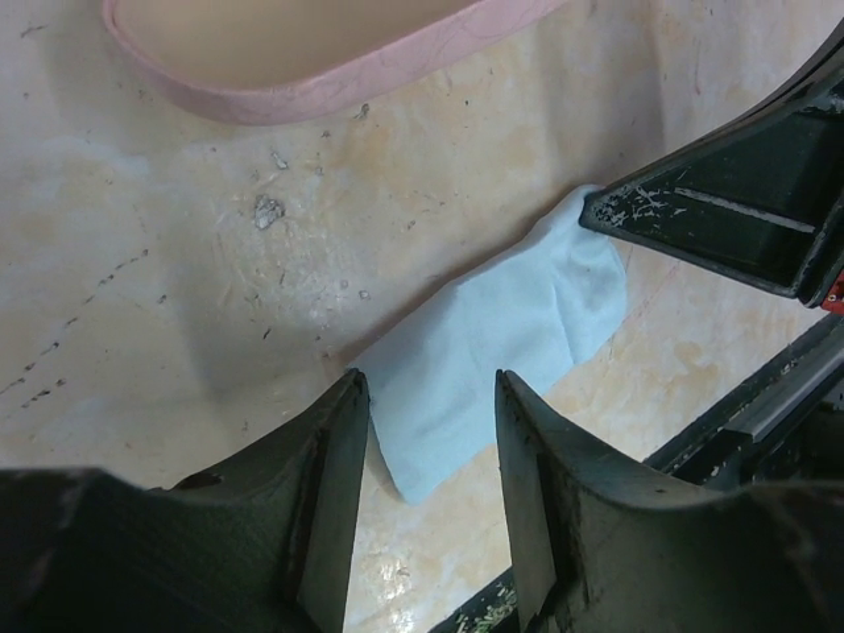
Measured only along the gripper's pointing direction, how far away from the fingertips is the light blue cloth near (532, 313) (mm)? 50 mm from the fingertips.
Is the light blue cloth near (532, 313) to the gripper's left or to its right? The answer is right.
